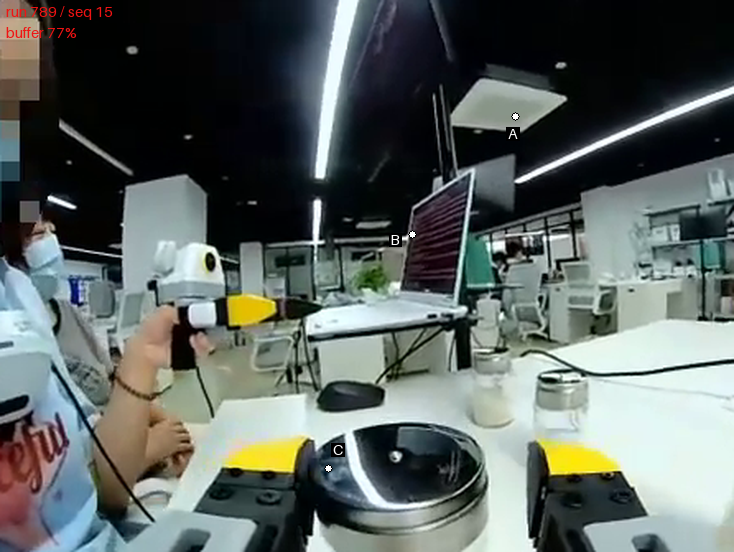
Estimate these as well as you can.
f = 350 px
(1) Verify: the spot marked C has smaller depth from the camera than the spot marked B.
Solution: yes
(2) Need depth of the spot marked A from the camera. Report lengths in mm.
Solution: 2908 mm
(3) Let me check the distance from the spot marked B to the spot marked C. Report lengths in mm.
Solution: 810 mm
